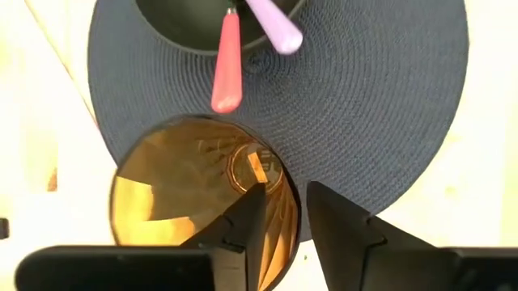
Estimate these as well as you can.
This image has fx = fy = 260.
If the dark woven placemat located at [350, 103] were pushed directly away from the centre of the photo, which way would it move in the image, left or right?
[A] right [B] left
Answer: [A] right
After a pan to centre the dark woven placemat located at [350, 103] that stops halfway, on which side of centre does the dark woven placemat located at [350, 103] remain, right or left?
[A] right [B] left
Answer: [A] right
